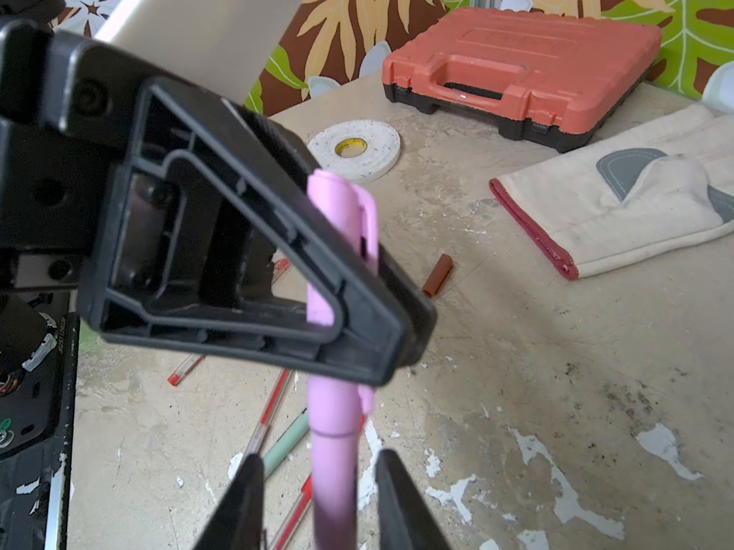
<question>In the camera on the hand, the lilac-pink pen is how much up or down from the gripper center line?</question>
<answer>Moving 2.2cm up aligns it.</answer>
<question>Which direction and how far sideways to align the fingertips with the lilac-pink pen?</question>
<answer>Just about 0.5cm right.</answer>
